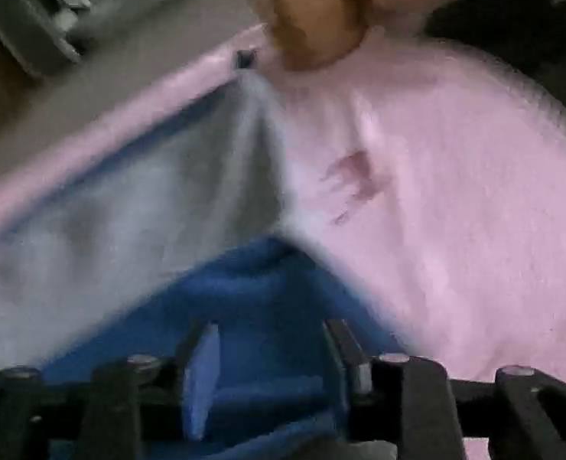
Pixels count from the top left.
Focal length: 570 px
Q: Depth reading at pixel (8, 144)? Give it in centimetres. Just the number.
A: 211.3
Q: Pixel (365, 269) vs pixel (219, 196): is the first one nearer the camera?
A: Yes
Q: Which is the more faraway one, pixel (124, 51) or pixel (199, 314)?
A: pixel (124, 51)
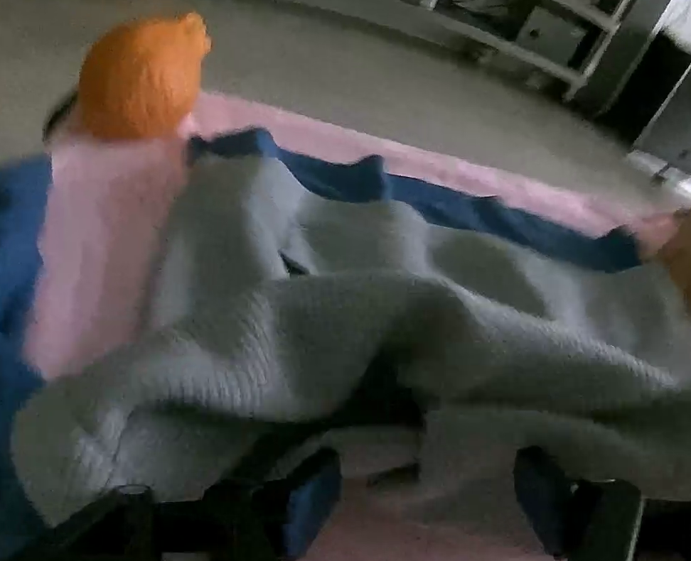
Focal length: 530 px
Q: Depth reading at pixel (333, 236)? Give it in centimetres. Just the number.
A: 34.0
Q: Pixel (613, 259) vs pixel (20, 520): is the first one nearer the camera?
A: No
Q: Which is the more faraway one, pixel (241, 535) or pixel (253, 3)?
A: pixel (253, 3)
